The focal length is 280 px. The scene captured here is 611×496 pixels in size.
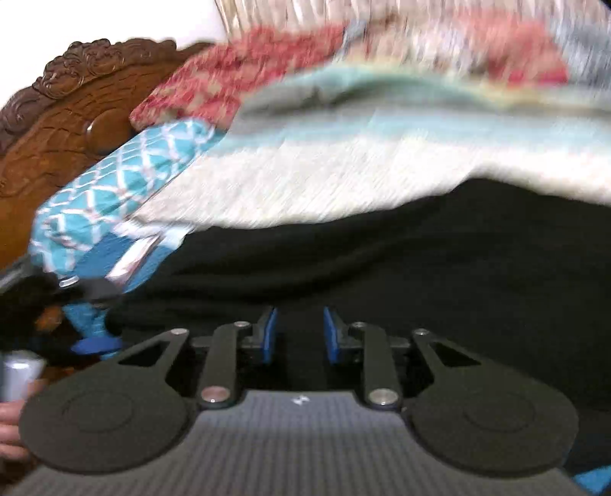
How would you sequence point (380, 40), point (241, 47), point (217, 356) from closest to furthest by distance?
point (217, 356), point (380, 40), point (241, 47)

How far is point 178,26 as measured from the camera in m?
1.086

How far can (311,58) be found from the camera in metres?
0.849

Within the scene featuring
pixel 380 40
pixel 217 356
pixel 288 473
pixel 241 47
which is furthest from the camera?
pixel 241 47

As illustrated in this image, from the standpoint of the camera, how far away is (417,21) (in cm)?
65.1

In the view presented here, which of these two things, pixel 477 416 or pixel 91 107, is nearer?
pixel 477 416

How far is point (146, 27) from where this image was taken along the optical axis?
3.195 ft

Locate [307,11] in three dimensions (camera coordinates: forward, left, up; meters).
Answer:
(1.011, -0.037, 1.108)

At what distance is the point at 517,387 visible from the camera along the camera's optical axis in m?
0.049

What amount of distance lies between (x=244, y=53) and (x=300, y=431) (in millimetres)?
1262

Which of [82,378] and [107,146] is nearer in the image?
[82,378]

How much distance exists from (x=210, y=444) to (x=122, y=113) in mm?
1156

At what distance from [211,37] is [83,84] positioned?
2.652 feet

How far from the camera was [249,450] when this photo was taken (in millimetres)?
42

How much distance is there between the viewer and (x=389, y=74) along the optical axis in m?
0.540

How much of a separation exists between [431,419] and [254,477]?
0.118ft

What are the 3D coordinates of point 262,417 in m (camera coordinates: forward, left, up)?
(0.051, 0.008, -0.035)

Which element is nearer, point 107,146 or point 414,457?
point 414,457

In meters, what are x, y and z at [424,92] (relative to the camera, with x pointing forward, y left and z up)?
(0.498, -0.262, 0.323)

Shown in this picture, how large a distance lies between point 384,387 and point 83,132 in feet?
3.725

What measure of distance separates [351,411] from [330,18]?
1440mm

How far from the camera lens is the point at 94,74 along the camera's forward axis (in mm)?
769

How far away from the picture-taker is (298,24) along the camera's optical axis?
107.9cm
